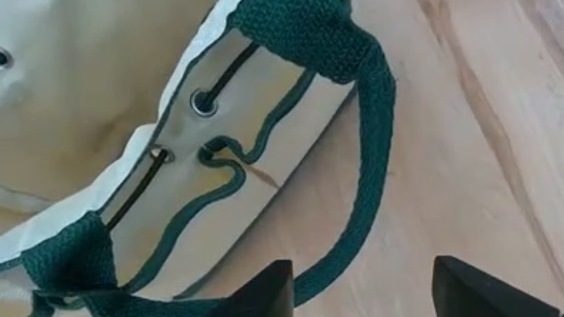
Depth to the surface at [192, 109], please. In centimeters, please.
about 15 cm
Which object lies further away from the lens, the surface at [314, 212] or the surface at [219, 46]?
the surface at [314, 212]
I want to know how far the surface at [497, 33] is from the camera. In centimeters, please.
about 25 cm
